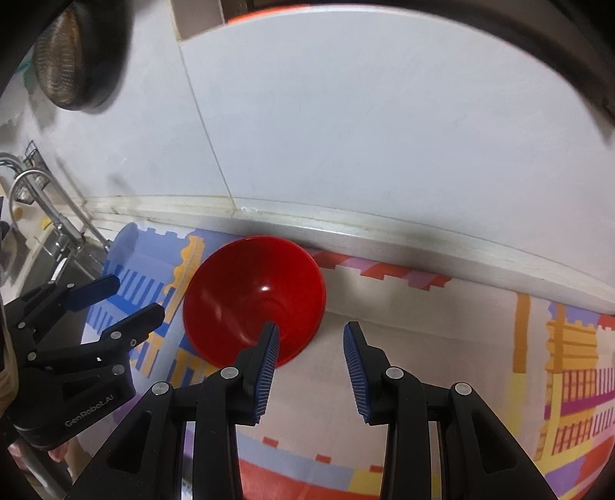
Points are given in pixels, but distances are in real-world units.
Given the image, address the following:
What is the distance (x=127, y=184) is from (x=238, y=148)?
24.6 cm

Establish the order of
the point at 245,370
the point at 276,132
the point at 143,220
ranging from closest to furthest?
1. the point at 245,370
2. the point at 276,132
3. the point at 143,220

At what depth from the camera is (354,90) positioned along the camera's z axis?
0.414ft

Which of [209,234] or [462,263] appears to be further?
[209,234]

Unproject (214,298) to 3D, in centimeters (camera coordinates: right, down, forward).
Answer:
(-9.0, 3.1, 20.7)

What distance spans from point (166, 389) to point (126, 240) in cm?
34.8

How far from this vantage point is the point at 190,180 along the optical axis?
246 mm

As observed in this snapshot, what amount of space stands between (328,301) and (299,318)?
0.042 meters

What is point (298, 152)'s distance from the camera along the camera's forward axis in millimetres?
185

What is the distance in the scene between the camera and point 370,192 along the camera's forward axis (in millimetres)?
200

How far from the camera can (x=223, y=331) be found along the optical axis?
0.661 ft

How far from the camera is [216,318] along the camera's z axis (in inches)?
8.01

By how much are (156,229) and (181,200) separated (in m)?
0.076

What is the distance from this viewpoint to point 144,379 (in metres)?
0.200

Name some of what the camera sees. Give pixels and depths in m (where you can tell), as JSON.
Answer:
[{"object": "strainer", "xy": [65, 65]}, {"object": "tiled wall", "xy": [346, 135], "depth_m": 0.159}]

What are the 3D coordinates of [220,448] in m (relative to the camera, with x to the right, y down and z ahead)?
(-0.024, 0.048, 0.045)

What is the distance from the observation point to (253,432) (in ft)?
0.566

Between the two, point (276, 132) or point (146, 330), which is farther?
point (276, 132)
